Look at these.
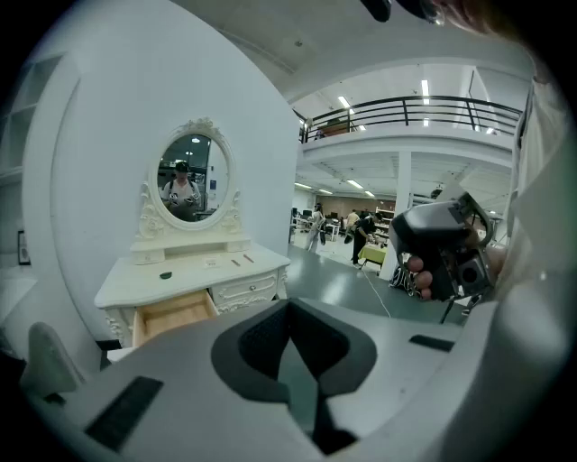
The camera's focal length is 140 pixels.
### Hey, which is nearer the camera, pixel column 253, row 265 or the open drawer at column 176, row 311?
open drawer at column 176, row 311

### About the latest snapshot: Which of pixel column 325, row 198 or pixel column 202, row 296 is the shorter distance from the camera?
pixel column 202, row 296

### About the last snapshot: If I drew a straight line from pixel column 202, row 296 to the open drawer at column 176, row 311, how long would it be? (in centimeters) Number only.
13.8

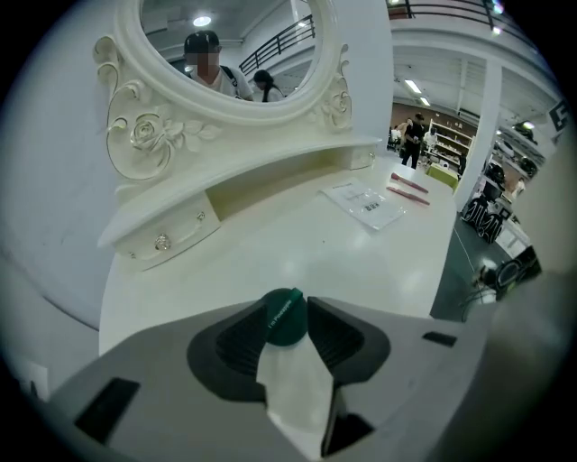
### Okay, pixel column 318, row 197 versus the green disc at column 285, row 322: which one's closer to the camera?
green disc at column 285, row 322

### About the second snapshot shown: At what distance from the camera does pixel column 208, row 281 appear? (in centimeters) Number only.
15.5

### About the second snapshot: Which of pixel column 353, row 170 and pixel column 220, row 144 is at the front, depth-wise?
pixel column 220, row 144

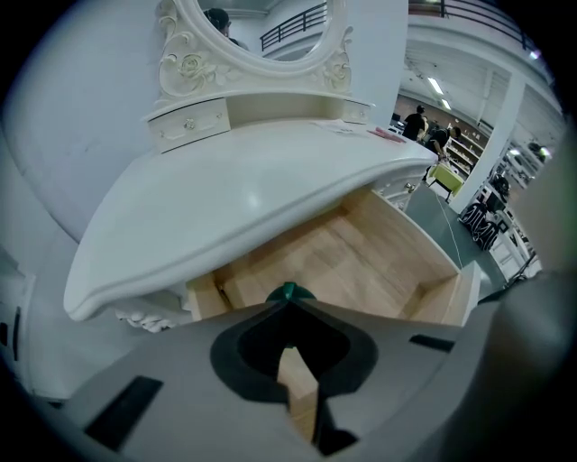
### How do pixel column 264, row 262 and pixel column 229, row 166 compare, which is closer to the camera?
pixel column 229, row 166

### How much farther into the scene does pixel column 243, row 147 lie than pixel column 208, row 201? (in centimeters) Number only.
8.0

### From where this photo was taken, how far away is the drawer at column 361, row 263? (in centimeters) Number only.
21.4

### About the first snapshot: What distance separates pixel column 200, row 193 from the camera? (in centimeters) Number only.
79.0

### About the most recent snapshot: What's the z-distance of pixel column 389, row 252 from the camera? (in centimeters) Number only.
21.6

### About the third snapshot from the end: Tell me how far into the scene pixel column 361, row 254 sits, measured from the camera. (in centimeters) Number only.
312.6

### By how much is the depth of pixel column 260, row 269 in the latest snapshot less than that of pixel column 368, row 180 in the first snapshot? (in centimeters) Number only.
426.2

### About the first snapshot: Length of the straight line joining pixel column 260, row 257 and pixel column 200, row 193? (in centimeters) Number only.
57.7

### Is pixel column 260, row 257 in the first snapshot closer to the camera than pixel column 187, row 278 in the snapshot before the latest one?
No

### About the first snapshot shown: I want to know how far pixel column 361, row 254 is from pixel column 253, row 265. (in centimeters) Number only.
319.5

